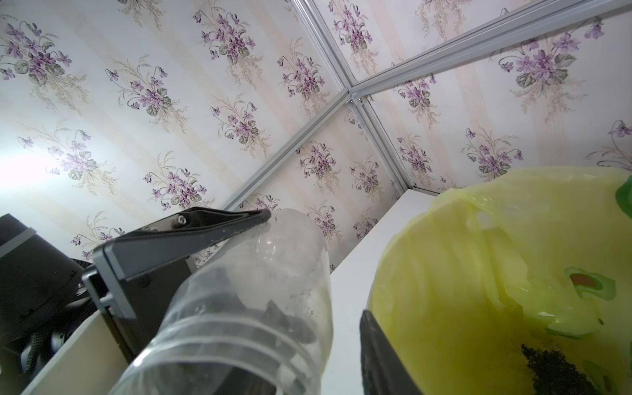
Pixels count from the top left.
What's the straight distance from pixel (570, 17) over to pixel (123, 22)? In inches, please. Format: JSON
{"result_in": 30.4}
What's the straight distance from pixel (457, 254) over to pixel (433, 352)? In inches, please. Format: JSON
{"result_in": 4.4}
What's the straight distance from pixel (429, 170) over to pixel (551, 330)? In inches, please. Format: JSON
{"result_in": 18.6}
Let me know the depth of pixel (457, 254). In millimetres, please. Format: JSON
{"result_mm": 269}
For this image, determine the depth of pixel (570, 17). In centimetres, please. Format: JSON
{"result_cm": 26.7}
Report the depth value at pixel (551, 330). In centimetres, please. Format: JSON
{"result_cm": 27.5}
